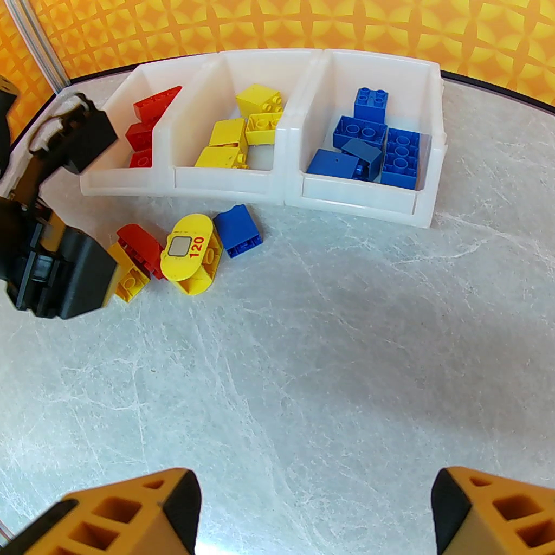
Q1. In terms of horizontal position, does the gripper sit left of the yellow square brick at 258,99?
[A] No [B] Yes
A1. [A]

Q2. Along the horizontal axis, does the dark blue lego at 234,226 sit right of the gripper?
[A] No [B] Yes
A2. [A]

Q3. In camera terms, the target is the dark blue lego at 234,226: what left/right, up/down and forward/back move should the blue brick at 350,128 make to get there?
[A] left by 4.1 in, then down by 4.2 in, then back by 1.0 in [B] right by 4.1 in, then down by 4.2 in, then back by 1.0 in [C] right by 4.1 in, then up by 4.2 in, then back by 1.0 in [D] left by 4.1 in, then up by 4.2 in, then back by 1.0 in
A3. [A]

Q4. Image question: is the yellow square brick at 258,99 up or down from the dark blue lego at 234,226?
[A] down [B] up
A4. [B]

